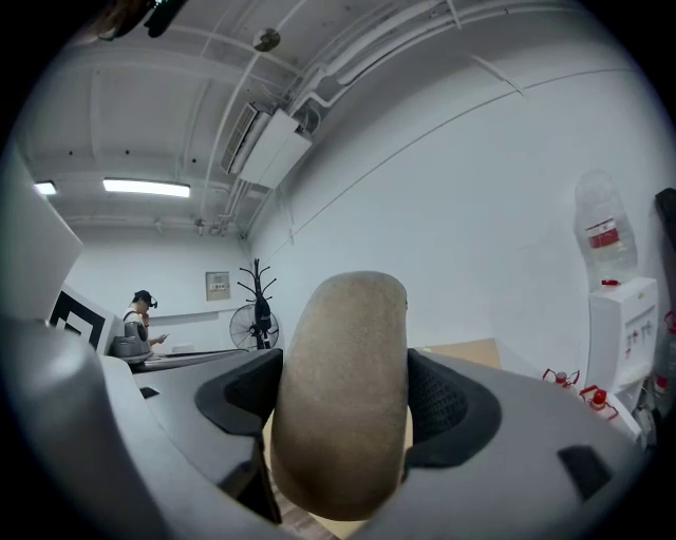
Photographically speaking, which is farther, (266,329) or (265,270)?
(265,270)

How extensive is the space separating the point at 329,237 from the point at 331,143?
4.064ft

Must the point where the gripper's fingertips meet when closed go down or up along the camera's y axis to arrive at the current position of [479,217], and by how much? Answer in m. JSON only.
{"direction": "up", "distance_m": 0.377}

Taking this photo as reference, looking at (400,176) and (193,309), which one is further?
(193,309)

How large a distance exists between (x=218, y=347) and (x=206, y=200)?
2.763 meters

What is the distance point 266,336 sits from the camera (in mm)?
1416

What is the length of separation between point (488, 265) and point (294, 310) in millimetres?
2121

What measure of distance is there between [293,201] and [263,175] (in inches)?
21.91

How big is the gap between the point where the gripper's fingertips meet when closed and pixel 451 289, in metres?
1.087

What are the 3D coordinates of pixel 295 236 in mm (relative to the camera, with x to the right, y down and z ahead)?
(-601, -452, 2137)

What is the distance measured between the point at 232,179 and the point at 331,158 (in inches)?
69.46

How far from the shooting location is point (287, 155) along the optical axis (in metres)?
1.706

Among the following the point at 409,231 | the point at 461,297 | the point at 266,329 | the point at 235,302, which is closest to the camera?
the point at 461,297

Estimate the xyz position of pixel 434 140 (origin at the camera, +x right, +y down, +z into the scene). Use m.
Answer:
(0.737, -0.999, 0.937)

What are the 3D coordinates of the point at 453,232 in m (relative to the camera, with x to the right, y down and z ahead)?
(0.743, -0.242, 0.905)

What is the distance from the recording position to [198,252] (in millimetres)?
2698

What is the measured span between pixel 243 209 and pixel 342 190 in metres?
2.283

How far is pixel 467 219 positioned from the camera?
84.2 cm

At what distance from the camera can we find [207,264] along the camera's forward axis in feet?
9.170

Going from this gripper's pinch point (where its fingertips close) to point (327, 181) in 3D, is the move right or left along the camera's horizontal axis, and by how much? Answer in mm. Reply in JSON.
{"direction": "left", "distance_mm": 123}

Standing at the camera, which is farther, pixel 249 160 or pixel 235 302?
pixel 235 302

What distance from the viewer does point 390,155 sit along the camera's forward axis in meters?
1.199

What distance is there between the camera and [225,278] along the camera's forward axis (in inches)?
118.04

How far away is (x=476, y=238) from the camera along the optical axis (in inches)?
31.74

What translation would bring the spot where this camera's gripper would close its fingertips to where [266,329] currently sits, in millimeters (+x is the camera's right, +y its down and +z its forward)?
(-666, 505, 1268)

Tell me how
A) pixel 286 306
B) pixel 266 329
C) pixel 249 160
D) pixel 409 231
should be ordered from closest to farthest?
pixel 409 231
pixel 266 329
pixel 249 160
pixel 286 306

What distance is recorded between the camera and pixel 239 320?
2336mm
